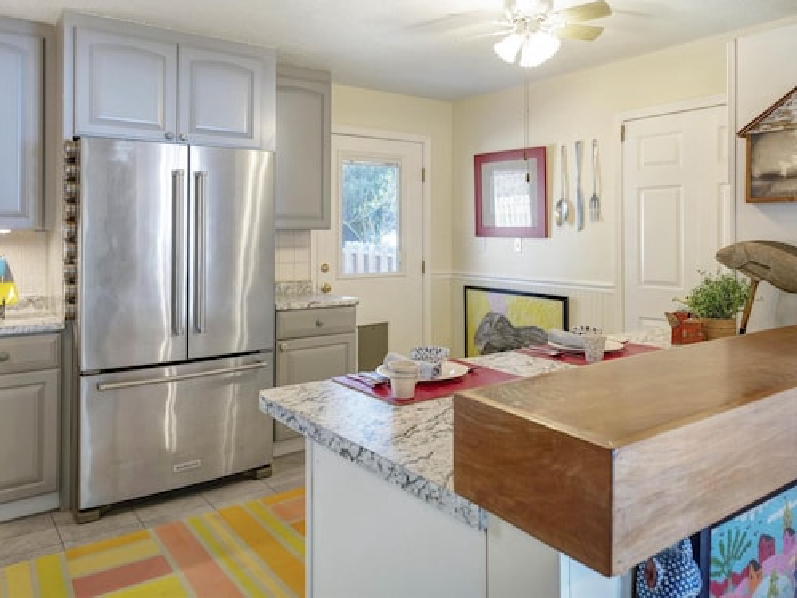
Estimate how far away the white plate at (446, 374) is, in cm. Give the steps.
Edges: (378, 374), (470, 369)
Physical span ≈ 26.3 cm
Apparent span = √((470 − 378)² + (374 − 369)²) = 92 px
Focal length ≈ 640 px
Distance from the camera = focal length × physical span ÷ apparent span = 640 × 26.3 ÷ 92 = 183.0 cm
